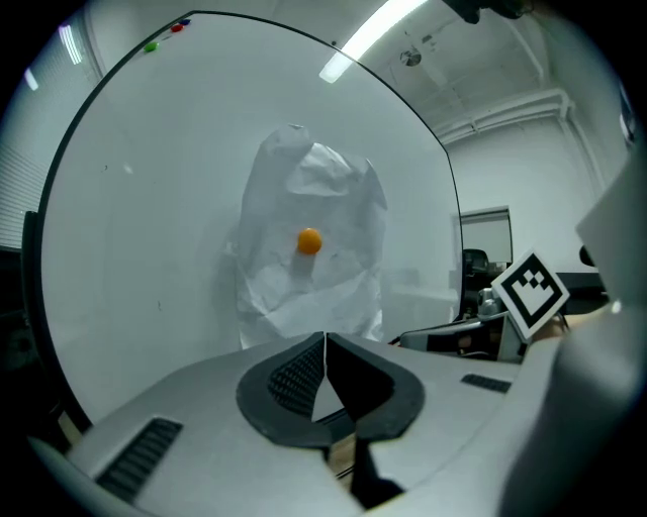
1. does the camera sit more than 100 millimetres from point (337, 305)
Yes
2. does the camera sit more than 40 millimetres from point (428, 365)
Yes
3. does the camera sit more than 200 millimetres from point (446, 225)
Yes
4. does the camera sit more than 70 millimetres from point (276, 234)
Yes
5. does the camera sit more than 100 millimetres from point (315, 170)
Yes
